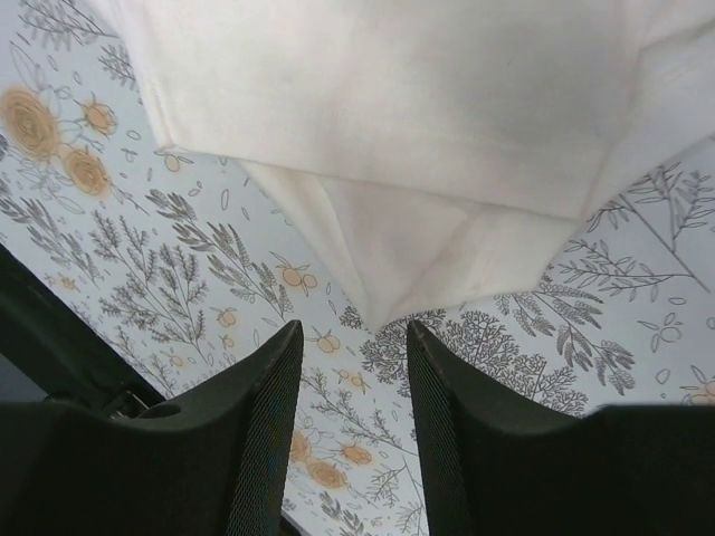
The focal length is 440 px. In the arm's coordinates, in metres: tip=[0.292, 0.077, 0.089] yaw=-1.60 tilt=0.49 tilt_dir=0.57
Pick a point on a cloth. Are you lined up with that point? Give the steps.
Cloth: at (438, 142)
Where the gripper would land: (398, 250)
Gap right in the picture ≈ 0.017 m
Gap up in the picture ≈ 0.052 m
Picture right, in the arm's axes = (cos(yaw), sin(yaw)) = (cos(-1.60), sin(-1.60)) = (-0.029, -1.000)
Picture up, in the arm's axes = (-sin(yaw), cos(yaw)) = (1.000, -0.029)
Move = gap right × picture right + gap up × picture up = 0.017 × (-0.029, -1.000) + 0.052 × (1.000, -0.029) = (0.052, -0.019) m
New position = tip + move = (0.292, 0.077) + (0.052, -0.019) = (0.344, 0.058) m
Length of the move = √(0.052² + (-0.019)²) = 0.055 m
Lined up (within 0.02 m)? 0.055 ≥ 0.02, so no
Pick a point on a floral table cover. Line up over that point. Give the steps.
Floral table cover: at (164, 248)
Where the gripper would land: (398, 250)
Gap right in the picture ≈ -0.147 m
Gap up in the picture ≈ -0.022 m
Picture right, in the arm's axes = (cos(yaw), sin(yaw)) = (cos(-1.60), sin(-1.60)) = (-0.029, -1.000)
Picture up, in the arm's axes = (-sin(yaw), cos(yaw)) = (1.000, -0.029)
Move = gap right × picture right + gap up × picture up = -0.147 × (-0.029, -1.000) + (-0.022) × (1.000, -0.029) = (-0.018, 0.148) m
New position = tip + move = (0.292, 0.077) + (-0.018, 0.148) = (0.274, 0.225) m
Length of the move = √((-0.018)² + 0.148²) = 0.149 m
Lined up before moving (within 0.02 m)? 0.149 ≥ 0.02, so no
